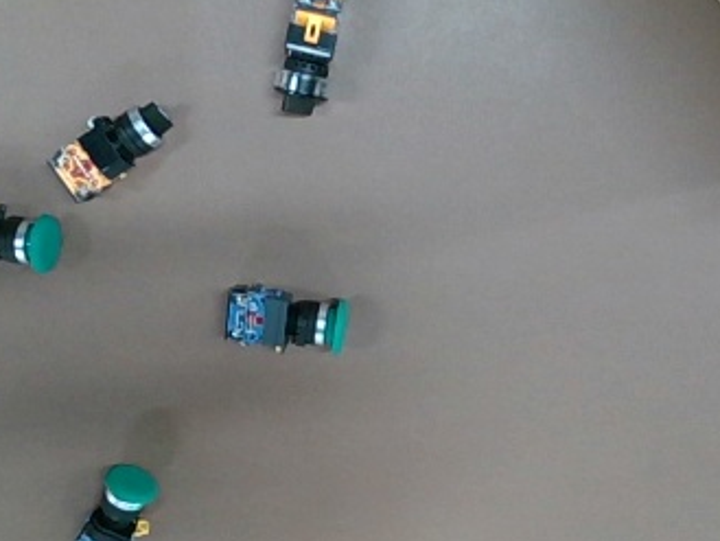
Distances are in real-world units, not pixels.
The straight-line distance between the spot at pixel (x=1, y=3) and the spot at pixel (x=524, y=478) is 475 mm.
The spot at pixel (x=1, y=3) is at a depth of 538 mm.
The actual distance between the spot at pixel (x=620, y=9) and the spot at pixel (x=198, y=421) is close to 393 mm.
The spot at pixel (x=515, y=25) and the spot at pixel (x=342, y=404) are 277 mm apart.
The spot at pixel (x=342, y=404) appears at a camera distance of 596 mm.
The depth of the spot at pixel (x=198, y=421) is 599 mm.
